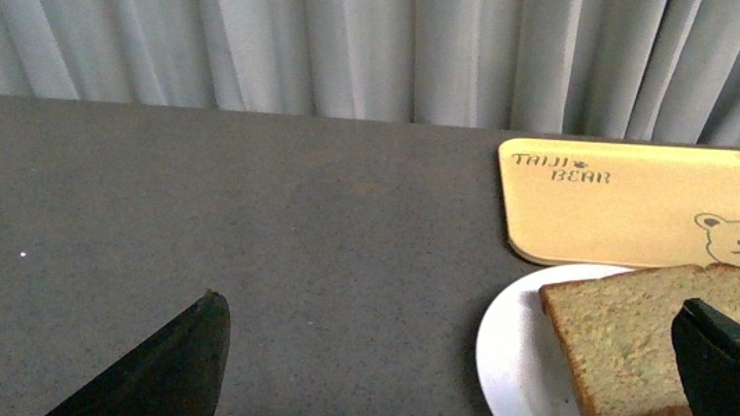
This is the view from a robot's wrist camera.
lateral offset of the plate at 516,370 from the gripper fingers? 6.9 centimeters to the right, approximately.
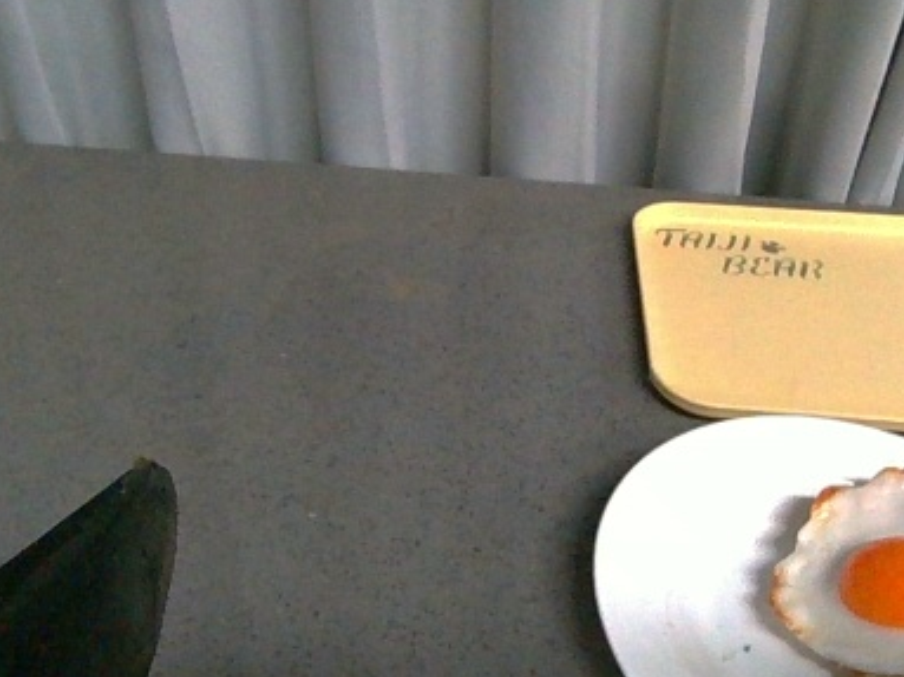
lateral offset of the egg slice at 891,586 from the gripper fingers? 15.0 centimeters to the right, approximately.
